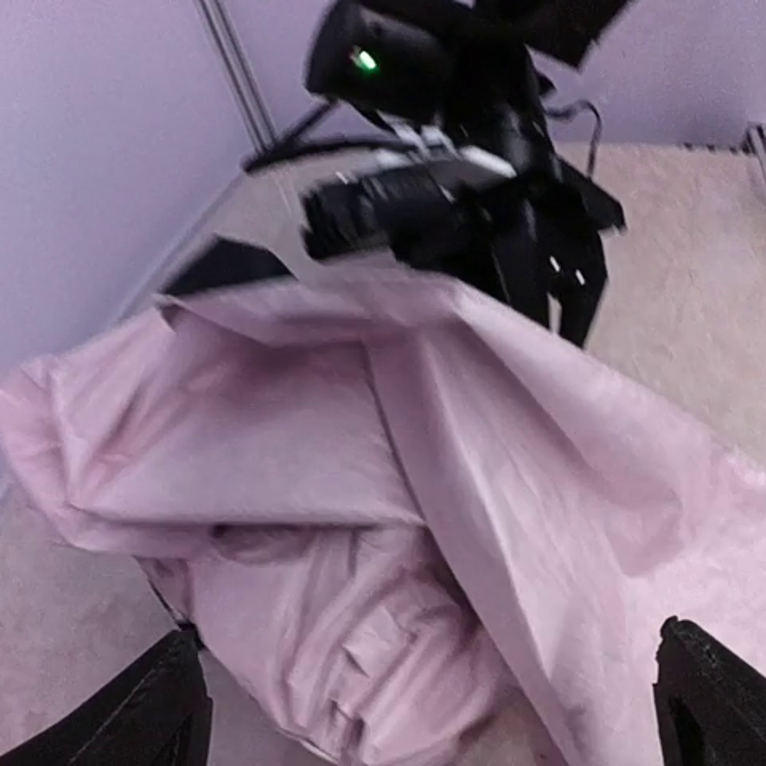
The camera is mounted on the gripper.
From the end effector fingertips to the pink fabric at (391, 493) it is 2.4 inches.
